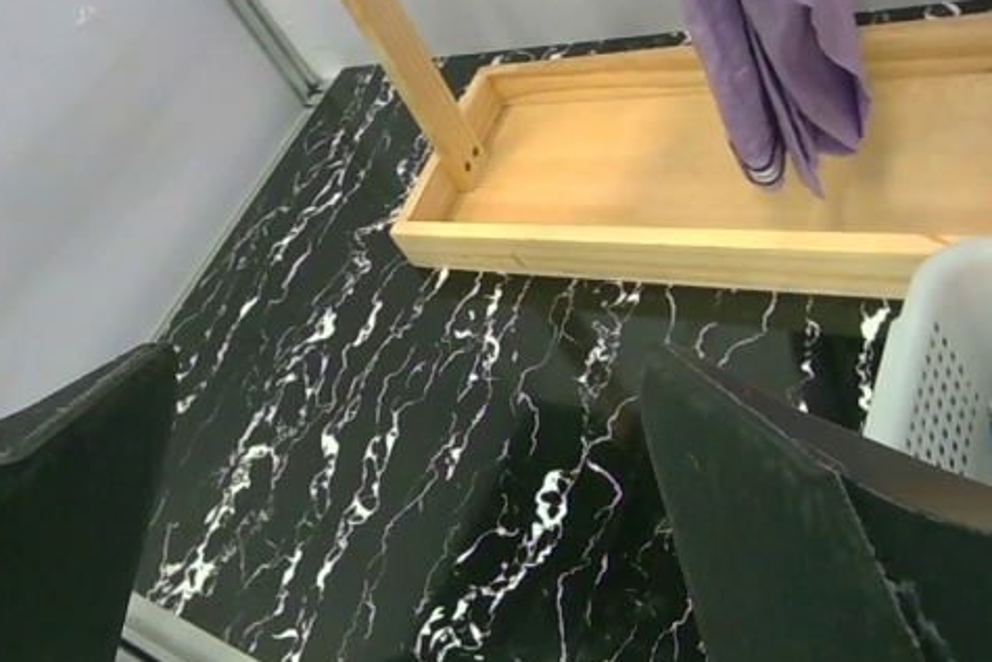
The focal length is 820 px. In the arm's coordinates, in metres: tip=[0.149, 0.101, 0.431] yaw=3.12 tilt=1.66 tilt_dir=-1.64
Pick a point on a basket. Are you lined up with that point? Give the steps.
Basket: pixel (984, 326)
Spot straight below the gripper: below the picture
Gap right in the picture ≈ 0.181 m
Gap up in the picture ≈ 0.200 m
Picture right, in the arm's axes = (cos(yaw), sin(yaw)) = (cos(3.12), sin(3.12)) = (-1.000, 0.022)
Picture up, in the arm's axes = (-sin(yaw), cos(yaw)) = (-0.022, -1.000)
Move = gap right * picture right + gap up * picture up = 0.181 * (-1.000, 0.022) + 0.200 * (-0.022, -1.000) = (-0.185, -0.196) m
Goal = tip + move = (0.149, 0.101) + (-0.185, -0.196) = (-0.036, -0.095) m
Distance to move = sqrt((-0.185)^2 + (-0.196)^2) = 0.270 m
Lined up (within 0.02 m)? 0.270 >= 0.02, so no
